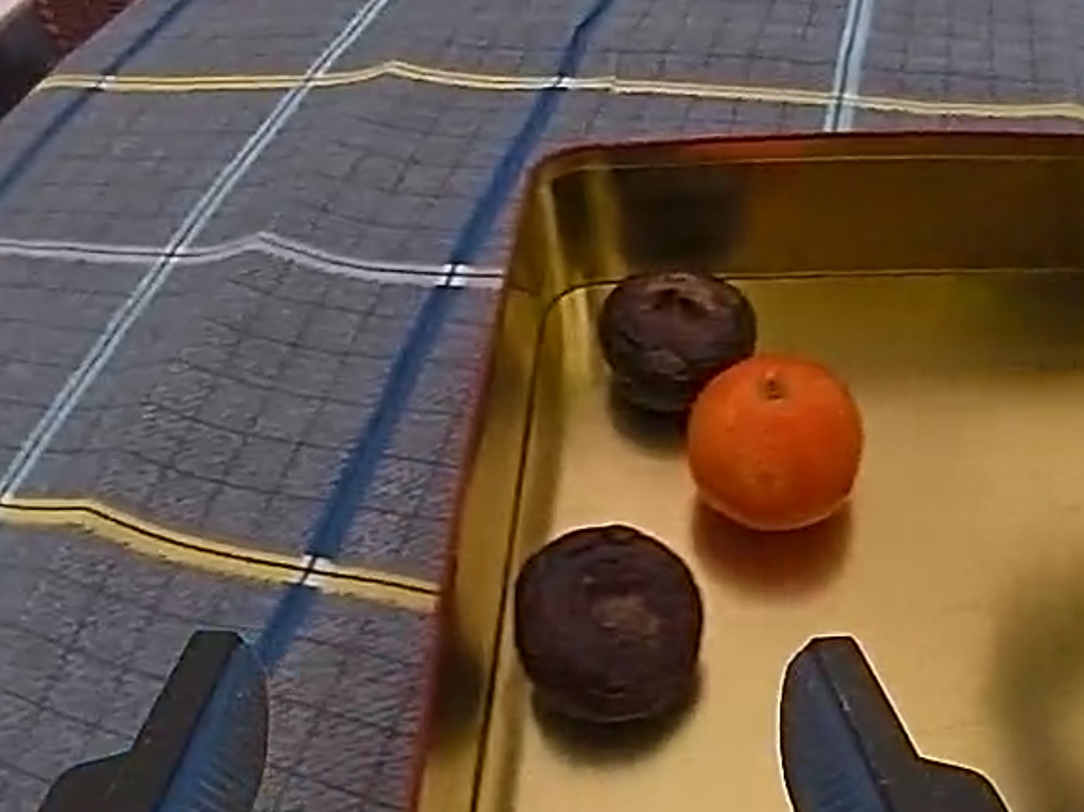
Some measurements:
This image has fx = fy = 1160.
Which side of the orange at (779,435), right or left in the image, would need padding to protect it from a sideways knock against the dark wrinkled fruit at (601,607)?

left

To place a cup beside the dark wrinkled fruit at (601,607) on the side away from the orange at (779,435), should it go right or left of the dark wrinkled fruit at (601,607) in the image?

left

